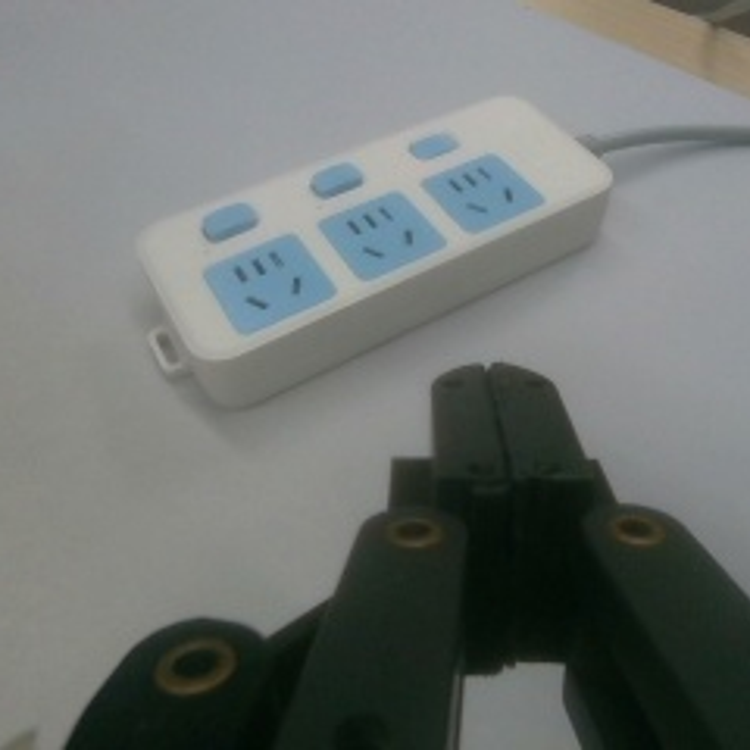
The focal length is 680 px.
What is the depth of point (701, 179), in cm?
30.1
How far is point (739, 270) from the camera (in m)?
0.27
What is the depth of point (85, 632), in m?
0.18
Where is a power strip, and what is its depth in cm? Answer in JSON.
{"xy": [304, 267], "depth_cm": 22.5}
